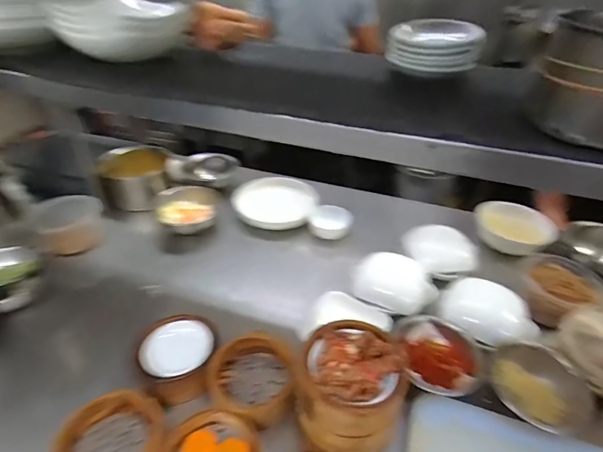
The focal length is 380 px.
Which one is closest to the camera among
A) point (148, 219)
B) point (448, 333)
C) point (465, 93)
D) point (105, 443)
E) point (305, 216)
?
point (465, 93)

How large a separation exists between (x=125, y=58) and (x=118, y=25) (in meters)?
0.048

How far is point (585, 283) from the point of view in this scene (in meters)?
0.778

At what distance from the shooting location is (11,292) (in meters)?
0.737

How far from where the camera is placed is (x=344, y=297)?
81.1 cm

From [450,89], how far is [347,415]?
437 mm

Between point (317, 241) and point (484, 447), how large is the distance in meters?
0.544

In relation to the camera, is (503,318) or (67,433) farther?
(503,318)

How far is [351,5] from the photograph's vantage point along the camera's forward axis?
1.591m

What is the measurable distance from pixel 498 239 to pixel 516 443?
51.5 centimetres

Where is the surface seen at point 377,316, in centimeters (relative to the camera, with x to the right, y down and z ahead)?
(14.7, 17.5, 72.9)

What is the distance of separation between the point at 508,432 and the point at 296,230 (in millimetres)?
615

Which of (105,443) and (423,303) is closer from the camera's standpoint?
(105,443)

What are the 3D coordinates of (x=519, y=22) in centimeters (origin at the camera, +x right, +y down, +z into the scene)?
(101.3, -94.5, 175.0)

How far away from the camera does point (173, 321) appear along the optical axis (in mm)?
713

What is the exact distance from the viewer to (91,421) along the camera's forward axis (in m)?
0.558

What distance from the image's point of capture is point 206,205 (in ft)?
3.393

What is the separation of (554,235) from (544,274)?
26.9 cm

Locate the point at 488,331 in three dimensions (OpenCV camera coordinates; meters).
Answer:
(0.357, 0.201, 0.719)

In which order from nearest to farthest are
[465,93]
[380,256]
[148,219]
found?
[465,93]
[380,256]
[148,219]

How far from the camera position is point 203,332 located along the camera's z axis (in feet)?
2.236

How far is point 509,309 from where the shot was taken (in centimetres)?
73.3
